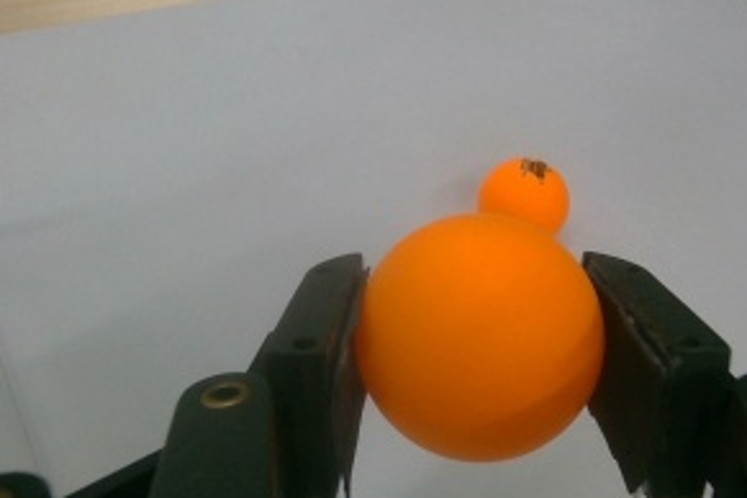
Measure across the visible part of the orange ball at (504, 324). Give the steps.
Real span ≈ 3.6 cm
Opposite edges: (370, 392), (588, 283)
Apparent span = √((588 − 370)² + (392 − 283)²) = 244 px
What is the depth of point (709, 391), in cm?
6.4
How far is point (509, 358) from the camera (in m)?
0.068
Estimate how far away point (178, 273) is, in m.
0.217
